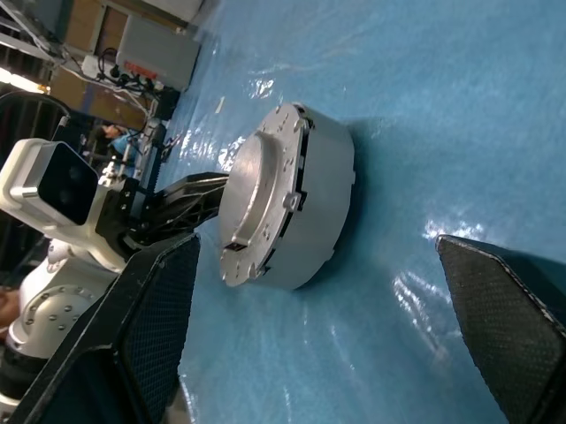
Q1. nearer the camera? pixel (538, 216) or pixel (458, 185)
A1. Pixel (538, 216) is closer to the camera.

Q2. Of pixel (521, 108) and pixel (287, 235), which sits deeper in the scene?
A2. It would be pixel (287, 235).

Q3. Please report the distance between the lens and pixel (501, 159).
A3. Its depth is about 108mm.

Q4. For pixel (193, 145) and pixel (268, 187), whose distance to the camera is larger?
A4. Pixel (193, 145) is the more distant one.

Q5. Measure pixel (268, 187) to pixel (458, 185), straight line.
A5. I'd say 72mm.

